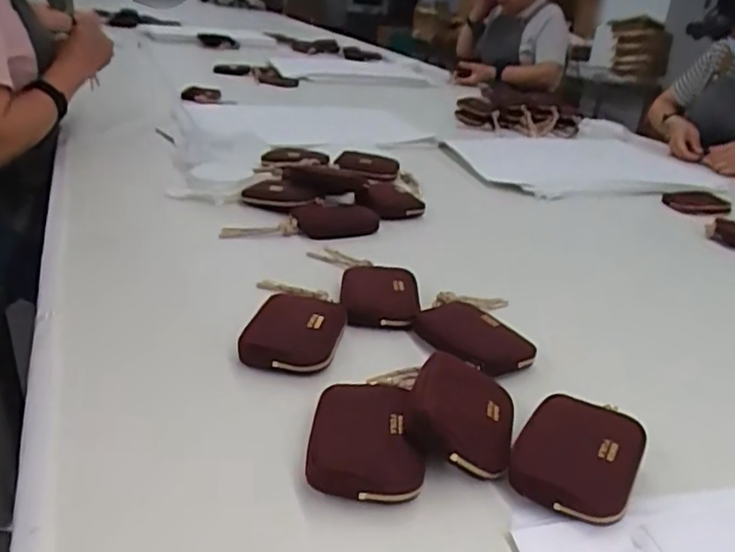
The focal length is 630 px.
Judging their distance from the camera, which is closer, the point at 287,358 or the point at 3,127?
the point at 287,358

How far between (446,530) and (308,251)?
0.432 metres

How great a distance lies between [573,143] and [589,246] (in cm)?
65.8

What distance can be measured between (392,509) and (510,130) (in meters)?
1.280

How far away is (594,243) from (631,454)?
59.3 cm

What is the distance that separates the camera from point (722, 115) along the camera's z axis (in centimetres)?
141.7

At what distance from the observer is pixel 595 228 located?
3.409 ft

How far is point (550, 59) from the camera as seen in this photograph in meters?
2.225

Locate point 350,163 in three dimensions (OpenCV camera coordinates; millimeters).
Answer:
(-27, -181, 1028)

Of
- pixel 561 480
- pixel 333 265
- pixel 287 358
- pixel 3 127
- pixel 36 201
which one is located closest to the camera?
pixel 561 480

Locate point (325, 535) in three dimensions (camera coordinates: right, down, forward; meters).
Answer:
(-0.029, 0.178, 0.436)

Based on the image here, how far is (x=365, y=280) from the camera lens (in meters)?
0.679

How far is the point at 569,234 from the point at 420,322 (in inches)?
18.05

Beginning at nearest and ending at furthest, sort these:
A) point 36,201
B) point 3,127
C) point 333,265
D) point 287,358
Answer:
point 287,358 < point 333,265 < point 3,127 < point 36,201

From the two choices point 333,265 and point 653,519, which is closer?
point 653,519

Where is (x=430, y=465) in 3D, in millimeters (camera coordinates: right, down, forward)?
(45, 134, 449)

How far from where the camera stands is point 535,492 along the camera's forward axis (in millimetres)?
428

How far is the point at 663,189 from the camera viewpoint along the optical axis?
114.0cm

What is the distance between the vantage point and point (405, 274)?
0.692m

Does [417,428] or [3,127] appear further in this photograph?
[3,127]

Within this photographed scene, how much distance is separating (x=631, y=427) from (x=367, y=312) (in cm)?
26.9

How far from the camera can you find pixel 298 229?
0.810 m

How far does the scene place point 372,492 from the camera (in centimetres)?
41.9
